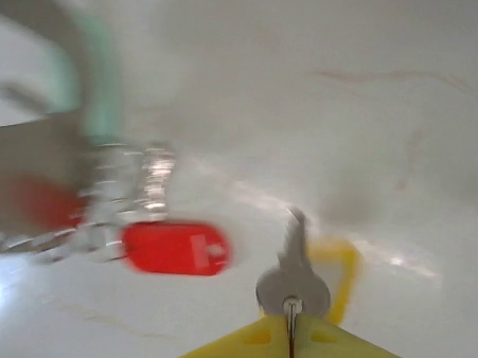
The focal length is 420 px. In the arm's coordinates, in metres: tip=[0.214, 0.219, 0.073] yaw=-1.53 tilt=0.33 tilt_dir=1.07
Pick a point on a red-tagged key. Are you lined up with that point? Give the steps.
Red-tagged key: pixel (157, 247)
Where the gripper would land: (337, 239)
Gap right in the picture ≈ -0.073 m
Gap up in the picture ≈ -0.011 m
Picture right, in the arm's axes = (cos(yaw), sin(yaw)) = (cos(-1.53), sin(-1.53)) = (0.041, -0.999)
Picture up, in the arm's axes = (-sin(yaw), cos(yaw)) = (0.999, 0.041)
Move = gap right × picture right + gap up × picture up = -0.073 × (0.041, -0.999) + (-0.011) × (0.999, 0.041) = (-0.014, 0.072) m
Goal = tip + move = (0.214, 0.219) + (-0.014, 0.072) = (0.200, 0.291) m
Length of the move = √((-0.014)² + 0.072²) = 0.073 m
Lined up (within 0.02 m)? 0.073 ≥ 0.02, so no
